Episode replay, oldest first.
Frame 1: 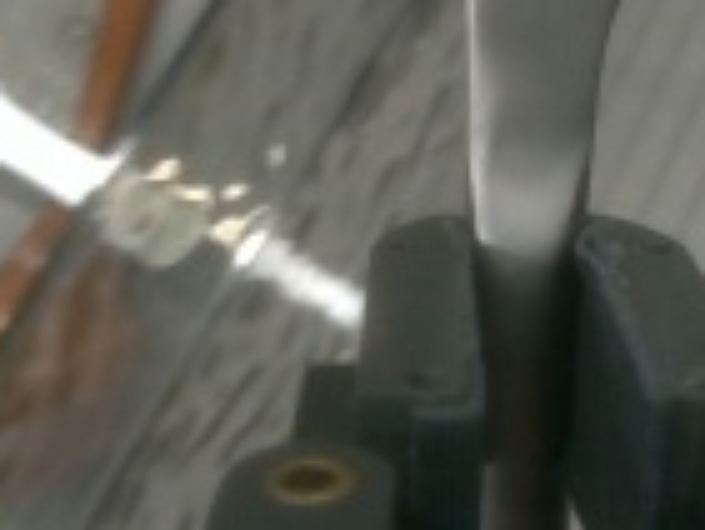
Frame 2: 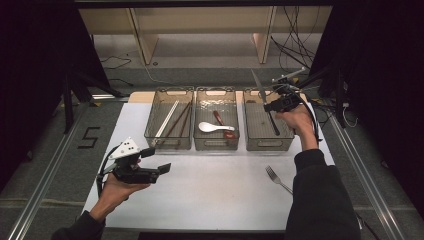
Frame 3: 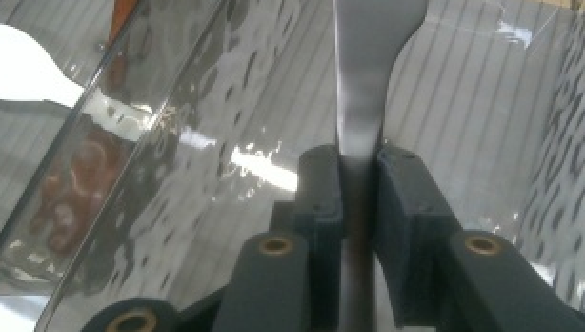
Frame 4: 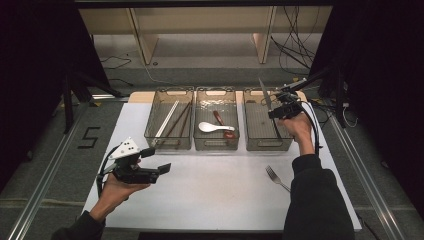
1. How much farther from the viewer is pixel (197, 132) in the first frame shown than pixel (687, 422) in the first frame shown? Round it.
0.15 meters
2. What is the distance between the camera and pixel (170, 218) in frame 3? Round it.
0.19 meters
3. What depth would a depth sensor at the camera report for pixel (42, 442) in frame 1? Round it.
0.22 meters
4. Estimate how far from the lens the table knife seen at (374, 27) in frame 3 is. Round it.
0.08 meters
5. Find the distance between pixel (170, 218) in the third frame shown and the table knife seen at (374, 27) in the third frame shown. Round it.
0.14 meters
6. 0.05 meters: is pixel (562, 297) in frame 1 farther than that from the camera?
yes
